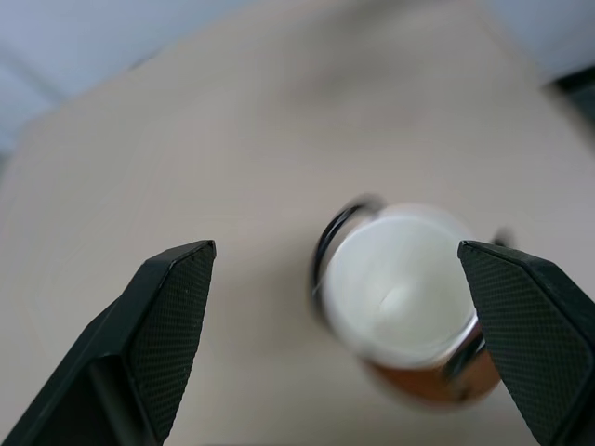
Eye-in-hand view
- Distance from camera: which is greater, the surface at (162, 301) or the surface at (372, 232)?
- Between the surface at (162, 301) and the surface at (372, 232), the one lying at greater depth is the surface at (372, 232).
